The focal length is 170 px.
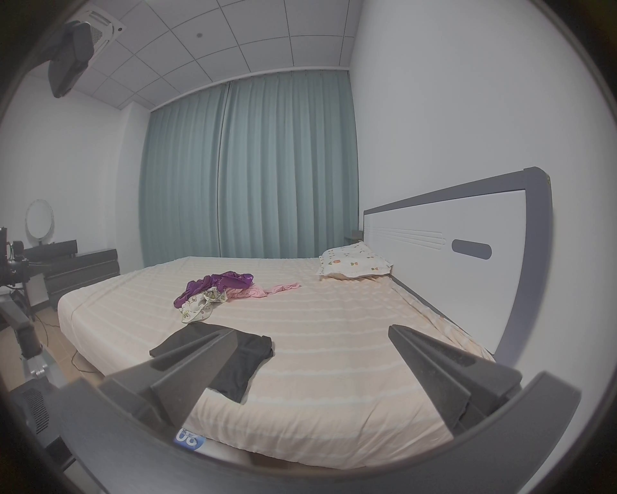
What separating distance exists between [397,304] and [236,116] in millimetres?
2598

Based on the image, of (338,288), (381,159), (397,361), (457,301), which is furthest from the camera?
(381,159)

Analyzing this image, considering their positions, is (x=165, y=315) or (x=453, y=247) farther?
(x=165, y=315)

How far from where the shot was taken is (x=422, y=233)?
0.607 m

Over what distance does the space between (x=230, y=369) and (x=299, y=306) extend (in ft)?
1.277

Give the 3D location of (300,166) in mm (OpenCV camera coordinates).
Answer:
(-86, -934, 1815)

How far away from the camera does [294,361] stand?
36.6 centimetres

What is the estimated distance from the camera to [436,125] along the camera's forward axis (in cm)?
43.8

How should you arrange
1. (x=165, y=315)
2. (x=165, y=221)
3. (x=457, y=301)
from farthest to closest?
1. (x=165, y=221)
2. (x=165, y=315)
3. (x=457, y=301)

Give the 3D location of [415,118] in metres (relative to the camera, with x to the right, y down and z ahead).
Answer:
(0.499, -0.594, 0.564)

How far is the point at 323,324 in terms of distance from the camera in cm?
53.4

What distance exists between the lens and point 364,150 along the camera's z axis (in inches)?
58.20

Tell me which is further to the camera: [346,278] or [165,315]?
[346,278]

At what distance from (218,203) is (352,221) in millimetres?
1667

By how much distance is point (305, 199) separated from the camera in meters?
1.866

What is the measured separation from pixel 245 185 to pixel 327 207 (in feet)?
3.335

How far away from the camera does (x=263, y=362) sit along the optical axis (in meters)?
0.361

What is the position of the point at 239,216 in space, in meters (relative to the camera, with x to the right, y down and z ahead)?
(-0.835, -0.371, 1.917)

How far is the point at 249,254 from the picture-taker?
6.457 ft

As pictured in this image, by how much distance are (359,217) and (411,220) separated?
116.2 cm

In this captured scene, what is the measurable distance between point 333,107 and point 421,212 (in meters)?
1.926

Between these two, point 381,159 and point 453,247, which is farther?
point 381,159

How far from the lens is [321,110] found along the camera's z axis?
5.592ft
